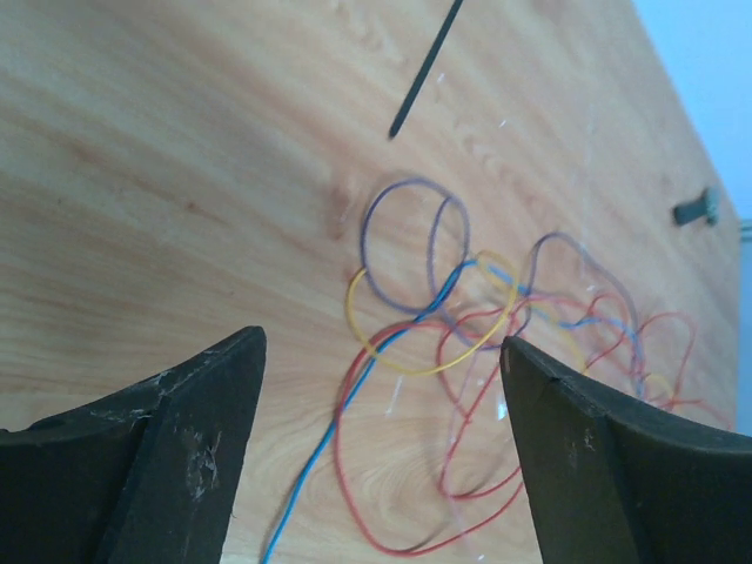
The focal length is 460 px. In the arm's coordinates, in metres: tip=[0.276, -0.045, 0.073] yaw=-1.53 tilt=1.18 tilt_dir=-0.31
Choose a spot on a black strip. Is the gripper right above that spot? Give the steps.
Black strip: pixel (421, 75)
Where the gripper would land: (291, 346)
Error right in the picture ~ 0.068 m
Error up in the picture ~ 0.156 m
Picture right, in the arm's axes = (cos(yaw), sin(yaw)) = (cos(-1.53), sin(-1.53)) = (0.041, -0.999)
Picture up, in the arm's axes = (-sin(yaw), cos(yaw)) = (0.999, 0.041)
Move = error right * picture right + error up * picture up = 0.068 * (0.041, -0.999) + 0.156 * (0.999, 0.041) = (0.159, -0.062) m
Target = tip + move = (0.276, -0.045) + (0.159, -0.062) = (0.435, -0.107) m
Length of the move = sqrt(0.159**2 + (-0.062)**2) = 0.171 m
Lined up (within 0.02 m)? 0.171 >= 0.02, so no
